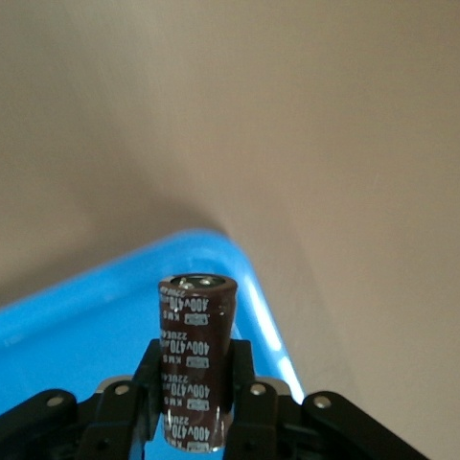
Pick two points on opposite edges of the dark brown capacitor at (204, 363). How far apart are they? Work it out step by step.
Physical size ≈ 2.4 cm
Edges: (161, 363), (228, 363)
Apparent size = 228 - 161 = 67 px
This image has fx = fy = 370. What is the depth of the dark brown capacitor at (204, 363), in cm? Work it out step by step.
Depth = focal length · physical size / apparent size = 370 · 2.4 / 67 = 13.3 cm
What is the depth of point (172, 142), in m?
0.241
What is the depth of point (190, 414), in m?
0.129
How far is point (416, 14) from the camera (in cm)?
24.9
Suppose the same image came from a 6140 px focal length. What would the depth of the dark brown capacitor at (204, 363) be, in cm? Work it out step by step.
Depth = focal length · physical size / apparent size = 6140 · 2.4 / 67 = 219.9 cm
